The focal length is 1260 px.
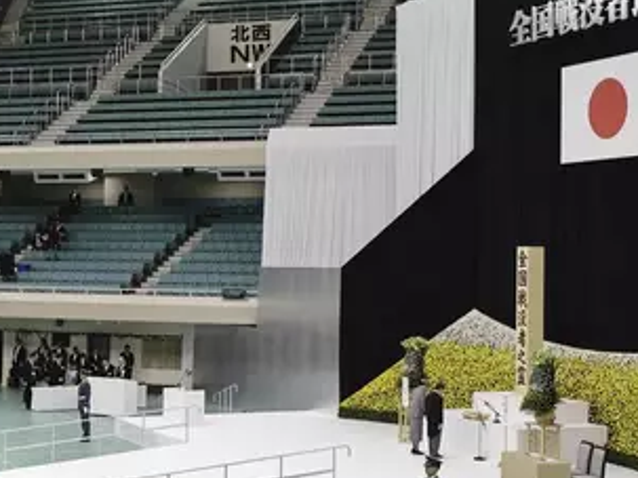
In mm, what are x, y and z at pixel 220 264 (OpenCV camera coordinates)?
(-2463, 629, 31295)

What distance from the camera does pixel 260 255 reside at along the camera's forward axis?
31248 mm

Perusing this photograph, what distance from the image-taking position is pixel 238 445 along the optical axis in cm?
2193

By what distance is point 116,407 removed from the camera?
87.7 feet

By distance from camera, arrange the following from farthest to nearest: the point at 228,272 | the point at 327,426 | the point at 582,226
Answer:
the point at 228,272
the point at 327,426
the point at 582,226

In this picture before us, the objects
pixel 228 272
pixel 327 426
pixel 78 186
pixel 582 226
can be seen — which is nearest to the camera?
pixel 582 226

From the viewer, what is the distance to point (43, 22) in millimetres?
41697

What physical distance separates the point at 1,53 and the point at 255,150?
43.8ft

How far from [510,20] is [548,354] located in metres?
6.90

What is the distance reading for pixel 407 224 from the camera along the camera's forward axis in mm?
25235

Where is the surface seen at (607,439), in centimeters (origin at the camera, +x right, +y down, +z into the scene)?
(448, 312, 1996)

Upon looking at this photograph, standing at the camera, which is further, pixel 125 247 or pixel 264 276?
pixel 125 247

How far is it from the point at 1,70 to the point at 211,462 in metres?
22.6

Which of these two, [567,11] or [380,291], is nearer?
[567,11]

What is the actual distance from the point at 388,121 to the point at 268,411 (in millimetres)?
7854

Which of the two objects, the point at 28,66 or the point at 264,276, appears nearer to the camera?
the point at 264,276

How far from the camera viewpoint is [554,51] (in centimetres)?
2167

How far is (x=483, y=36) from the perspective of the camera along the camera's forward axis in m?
23.7

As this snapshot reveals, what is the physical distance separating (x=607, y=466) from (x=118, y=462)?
7.89 metres

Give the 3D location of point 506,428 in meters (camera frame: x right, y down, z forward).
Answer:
(3.02, 3.07, 20.62)

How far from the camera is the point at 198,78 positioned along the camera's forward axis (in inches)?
1463

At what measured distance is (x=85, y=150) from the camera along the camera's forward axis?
32.5m

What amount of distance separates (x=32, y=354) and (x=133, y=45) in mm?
10671
